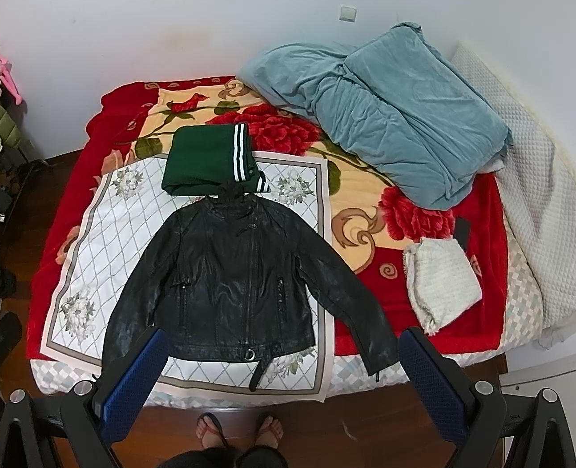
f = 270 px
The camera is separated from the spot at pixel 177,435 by 81.6 centimetres.
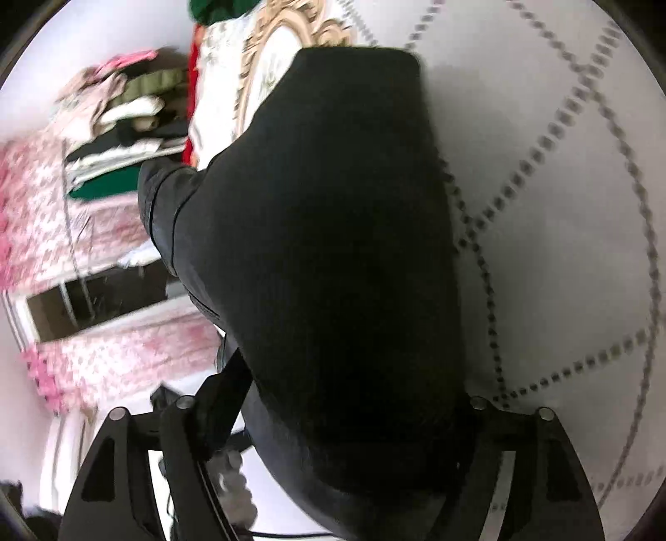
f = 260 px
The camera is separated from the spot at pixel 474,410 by 6.9 centimetres.
